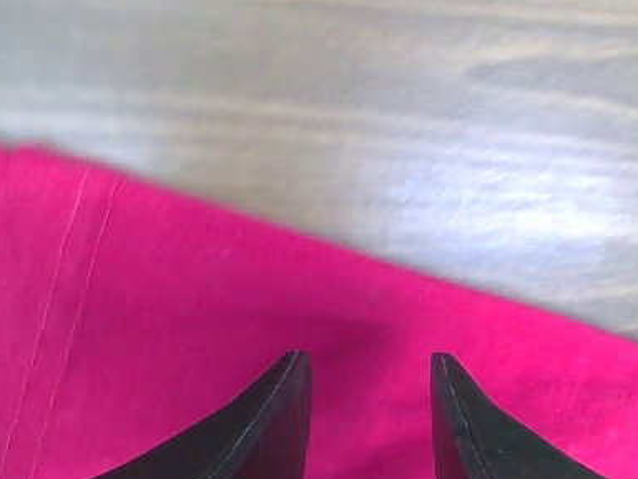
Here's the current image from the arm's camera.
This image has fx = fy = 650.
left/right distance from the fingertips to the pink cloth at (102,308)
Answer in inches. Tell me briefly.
2.4 inches to the left or so.
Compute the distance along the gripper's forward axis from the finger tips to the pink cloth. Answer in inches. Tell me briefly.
Roughly 0.4 inches.
